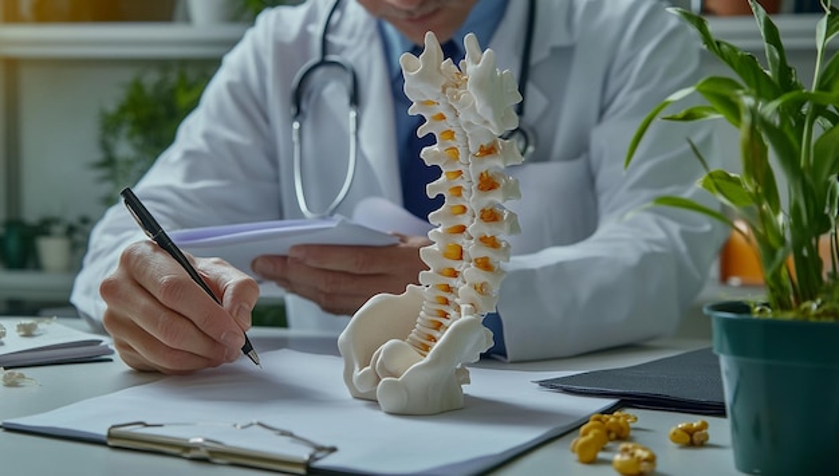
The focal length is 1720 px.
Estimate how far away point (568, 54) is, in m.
1.610
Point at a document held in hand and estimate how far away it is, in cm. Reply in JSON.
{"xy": [274, 239], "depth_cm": 124.4}
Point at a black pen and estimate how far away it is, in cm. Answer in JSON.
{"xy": [173, 251], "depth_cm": 114.9}
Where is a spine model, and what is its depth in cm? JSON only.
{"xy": [461, 239], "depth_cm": 101.0}
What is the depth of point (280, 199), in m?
1.688
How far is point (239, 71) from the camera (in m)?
1.690
